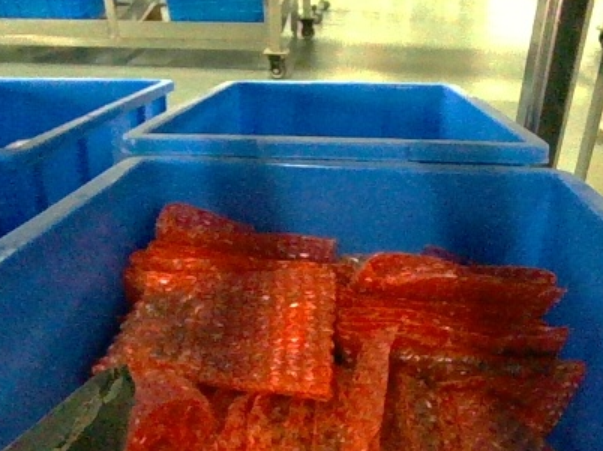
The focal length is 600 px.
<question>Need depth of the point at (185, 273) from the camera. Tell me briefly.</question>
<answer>About 43.1 centimeters from the camera.</answer>
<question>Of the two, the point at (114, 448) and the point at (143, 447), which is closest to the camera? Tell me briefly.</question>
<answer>the point at (114, 448)</answer>
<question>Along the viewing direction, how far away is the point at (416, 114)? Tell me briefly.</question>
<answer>Roughly 92.2 centimeters from the viewpoint.</answer>
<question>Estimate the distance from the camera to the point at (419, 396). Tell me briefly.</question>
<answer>It's 36.0 centimeters away.</answer>
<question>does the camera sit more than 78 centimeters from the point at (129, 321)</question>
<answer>no</answer>
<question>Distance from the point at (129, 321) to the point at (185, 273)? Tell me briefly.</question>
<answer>Around 5.5 centimeters.</answer>
